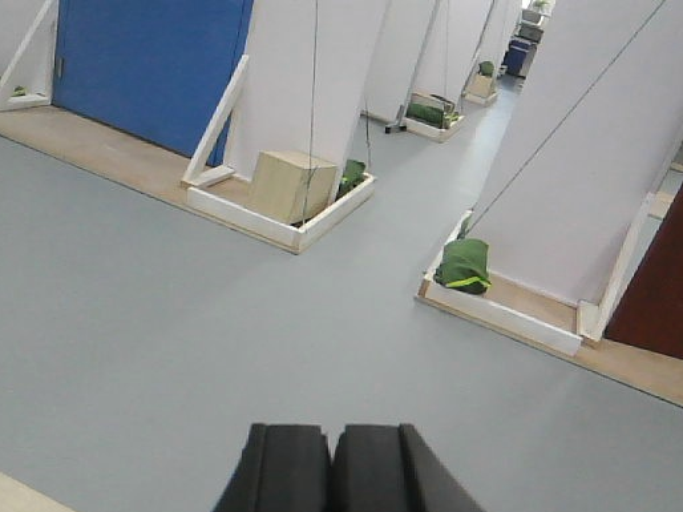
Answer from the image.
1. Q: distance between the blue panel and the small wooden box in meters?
about 1.08 m
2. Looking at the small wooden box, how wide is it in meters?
about 0.31 m
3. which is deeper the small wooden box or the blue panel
the blue panel
